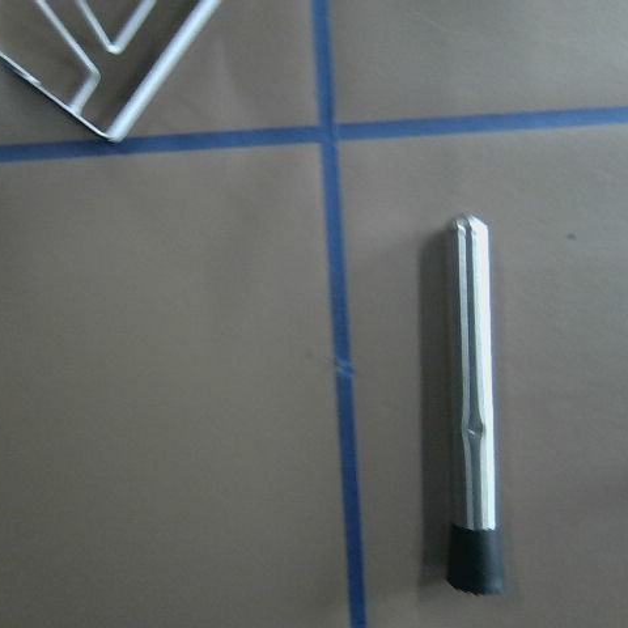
length the steel muddler at (472,419) please
Use cm.
=> 21.5cm
How wide must the gripper open to fit around the steel muddler at (472,419)? Use cm.
=> 2.4cm
